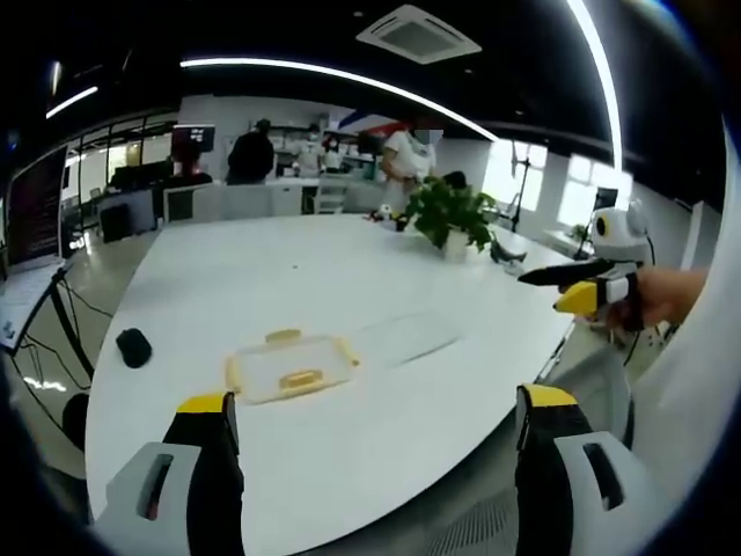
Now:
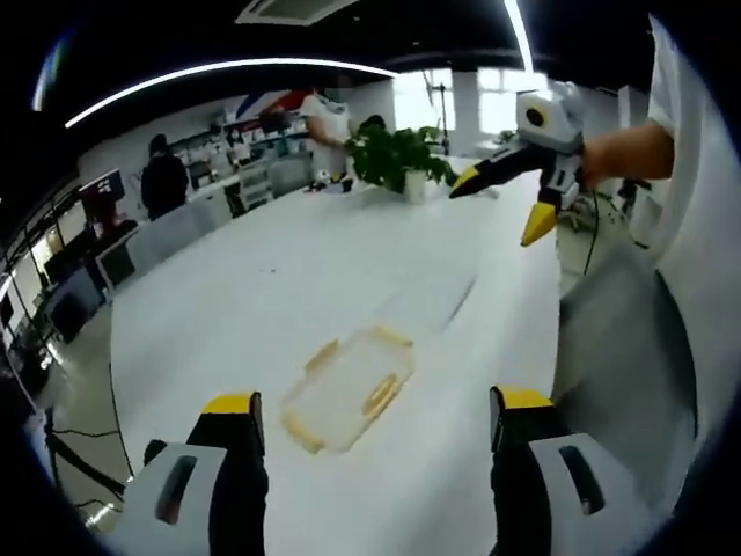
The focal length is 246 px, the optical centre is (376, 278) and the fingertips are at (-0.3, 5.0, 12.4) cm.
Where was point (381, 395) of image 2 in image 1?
[301, 381]
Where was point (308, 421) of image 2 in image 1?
[241, 371]
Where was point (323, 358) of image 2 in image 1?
[282, 338]
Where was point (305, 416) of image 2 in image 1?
[241, 367]
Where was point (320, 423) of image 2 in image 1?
[247, 377]
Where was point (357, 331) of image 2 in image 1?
[324, 335]
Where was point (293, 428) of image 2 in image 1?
[230, 370]
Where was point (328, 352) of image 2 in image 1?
[287, 335]
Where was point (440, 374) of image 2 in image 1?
[365, 395]
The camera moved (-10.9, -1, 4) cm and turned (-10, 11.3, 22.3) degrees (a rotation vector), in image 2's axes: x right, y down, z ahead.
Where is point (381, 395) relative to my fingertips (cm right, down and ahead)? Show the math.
In image 1: (301, 381)
Lens distortion: small
With the camera's turn undone = (301, 381) rotated by (10, -11.3, -22.3) degrees = (290, 369)
Parallax in x = 290 - 381 = -91 px
Pixels from centre = 290 - 376 = -86 px
Depth = (focal length * move right - pixels from centre * move ahead) / parallax = (246 * (-10.9) - (-86) * 4) / (-91) = (-2681.4 - (-344)) / (-91) = -2337.4 / (-91) = 25.7 cm
Right of the camera ≈ 0.6 cm
Down from the camera ≈ 13.3 cm
From the fingertips = (right, down, depth) - fingertips = (0.6, 13.3, 25.7) - (-0.3, 5.0, 12.4) = (0.9, 8.3, 13.3) cm
Between the fingers? no
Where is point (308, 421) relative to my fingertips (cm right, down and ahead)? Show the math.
In image 1: (241, 371)
Lens distortion: too large to triangulate
Estimated depth ≈ 25.4 cm
Right of the camera ≈ -8.2 cm
Down from the camera ≈ 17.3 cm
From the fingertips = (right, down, depth) - fingertips = (-8.2, 17.3, 25.4) - (-0.3, 5.0, 12.4) = (-7.9, 12.3, 13.0) cm
Between the fingers? no
